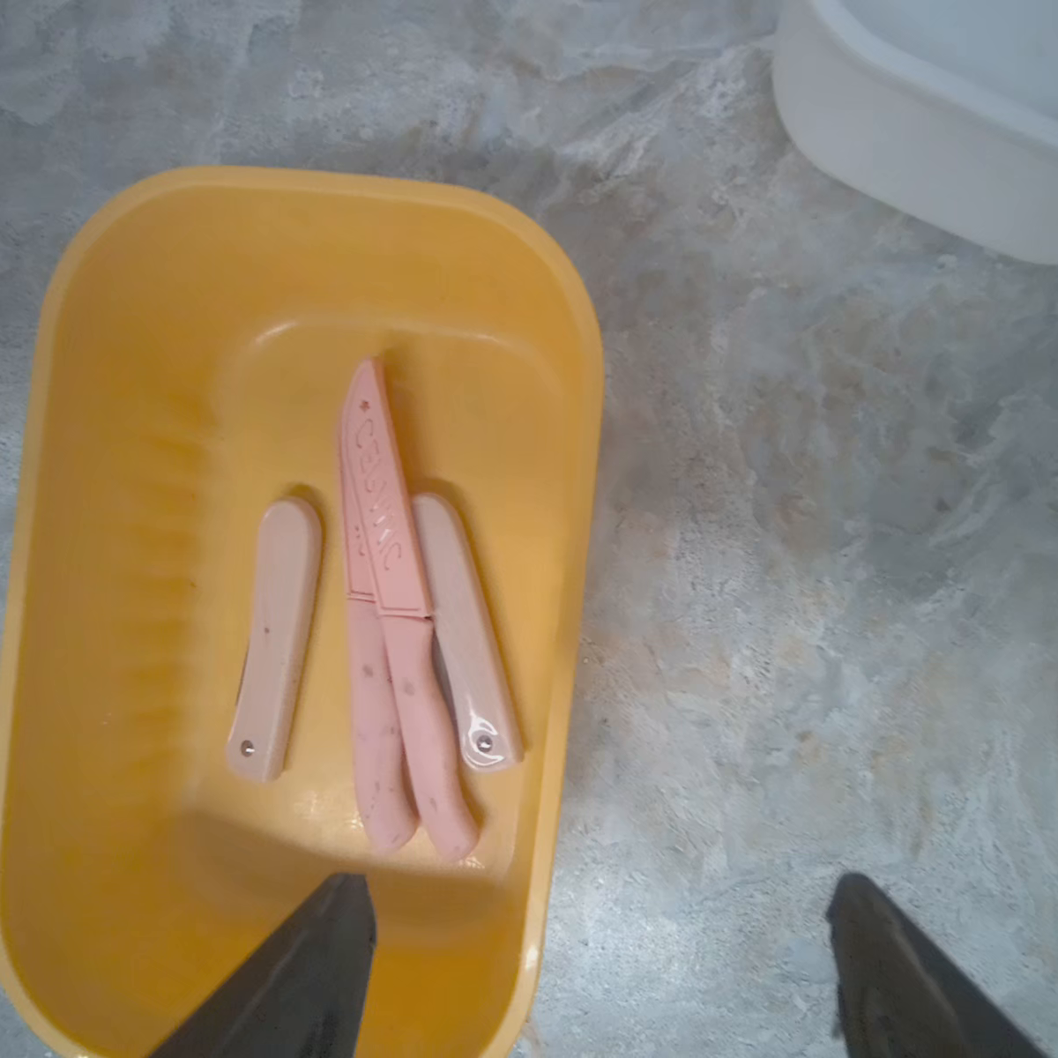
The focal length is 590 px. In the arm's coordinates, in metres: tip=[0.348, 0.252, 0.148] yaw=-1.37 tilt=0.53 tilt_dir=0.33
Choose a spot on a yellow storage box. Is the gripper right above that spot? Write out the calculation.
Yellow storage box: at (76, 596)
Going straight down, the gripper lands at: (625, 717)
Error right in the picture ≈ -0.176 m
Error up in the picture ≈ 0.042 m
Picture right, in the arm's axes = (cos(yaw), sin(yaw)) = (cos(-1.37), sin(-1.37)) = (0.199, -0.980)
Picture up, in the arm's axes = (-sin(yaw), cos(yaw)) = (0.980, 0.199)
Move = error right * picture right + error up * picture up = -0.176 * (0.199, -0.980) + 0.042 * (0.980, 0.199) = (0.006, 0.181) m
Target = tip + move = (0.348, 0.252) + (0.006, 0.181) = (0.354, 0.433) m
Distance to move = sqrt(0.006^2 + 0.181^2) = 0.181 m
Lined up (within 0.02 m)? 0.181 >= 0.02, so no
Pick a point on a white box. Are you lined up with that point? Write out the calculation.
White box: at (964, 183)
Going straight down, the gripper lands at: (625, 717)
Error right in the picture ≈ 0.106 m
Error up in the picture ≈ 0.166 m
Picture right, in the arm's axes = (cos(yaw), sin(yaw)) = (cos(-1.37), sin(-1.37)) = (0.199, -0.980)
Picture up, in the arm's axes = (-sin(yaw), cos(yaw)) = (0.980, 0.199)
Move = error right * picture right + error up * picture up = 0.106 * (0.199, -0.980) + 0.166 * (0.980, 0.199) = (0.184, -0.071) m
Target = tip + move = (0.348, 0.252) + (0.184, -0.071) = (0.532, 0.181) m
Distance to move = sqrt(0.184^2 + (-0.071)^2) = 0.197 m
Lined up (within 0.02 m)? 0.197 >= 0.02, so no
